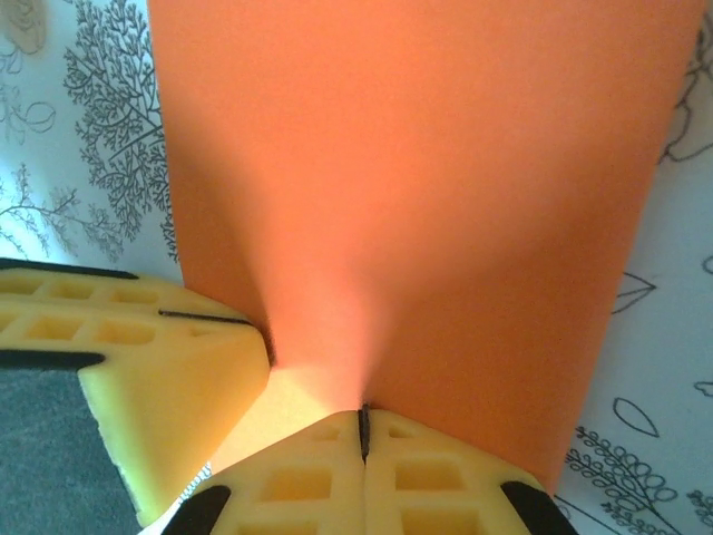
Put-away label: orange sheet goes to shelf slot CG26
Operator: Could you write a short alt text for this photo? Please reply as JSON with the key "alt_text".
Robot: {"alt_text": "Yellow gripper fingers over an orange sheet lying on a white surface printed with black plant drawings"}
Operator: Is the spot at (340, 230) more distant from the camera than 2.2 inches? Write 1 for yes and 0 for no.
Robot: 1
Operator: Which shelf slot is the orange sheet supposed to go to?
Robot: The orange sheet goes to shelf slot CG26.
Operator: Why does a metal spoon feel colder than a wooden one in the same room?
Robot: Metal conducts heat away from your hand faster than wood does, so it feels colder.
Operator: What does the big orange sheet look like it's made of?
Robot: Paper or thin card
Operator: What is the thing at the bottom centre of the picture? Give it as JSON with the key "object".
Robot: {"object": "yellow gripper fingers with rectangular hollows"}
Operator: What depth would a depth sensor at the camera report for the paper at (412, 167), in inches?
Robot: 3 inches
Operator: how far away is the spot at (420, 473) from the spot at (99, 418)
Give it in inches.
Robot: 2 inches
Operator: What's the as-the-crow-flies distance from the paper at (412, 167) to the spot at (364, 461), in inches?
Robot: 2 inches
